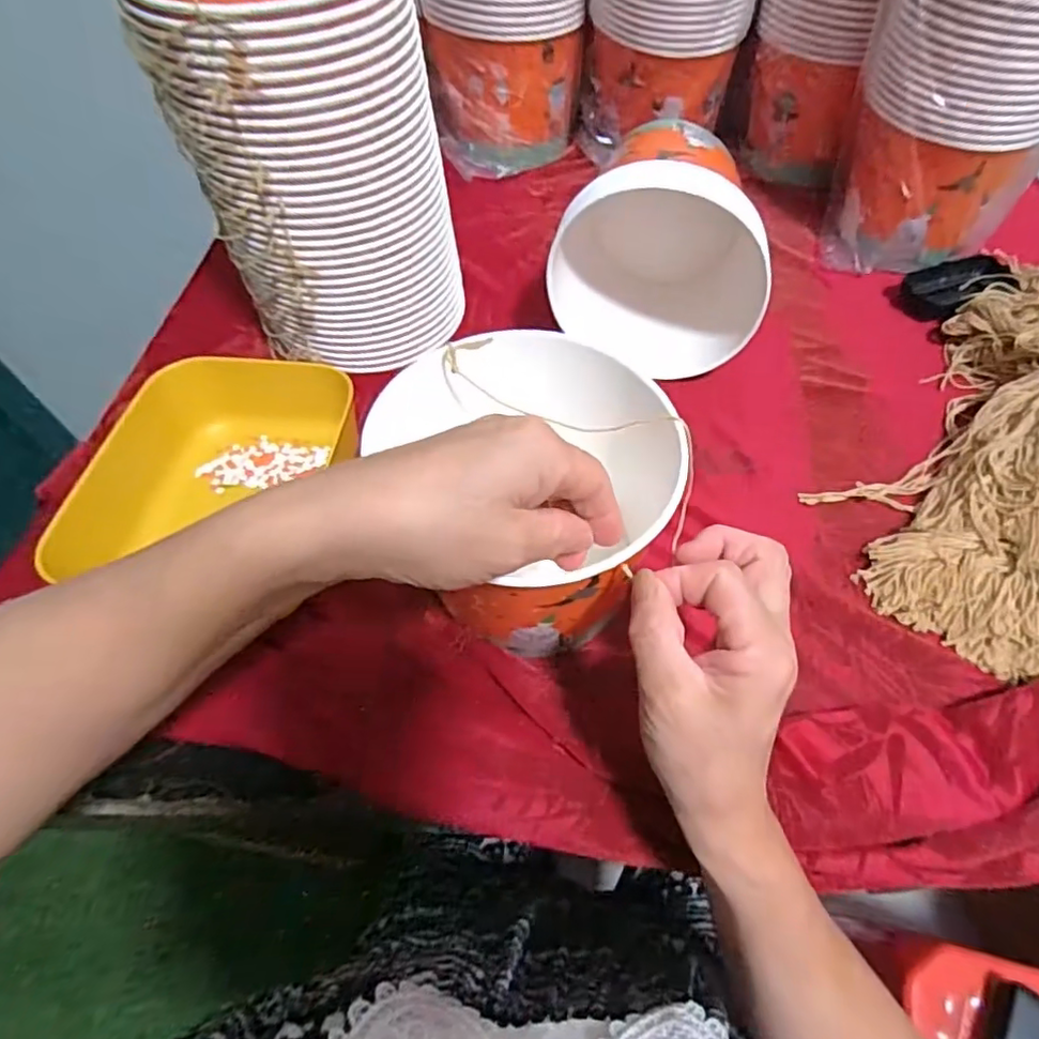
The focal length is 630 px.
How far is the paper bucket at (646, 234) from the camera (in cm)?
52.4
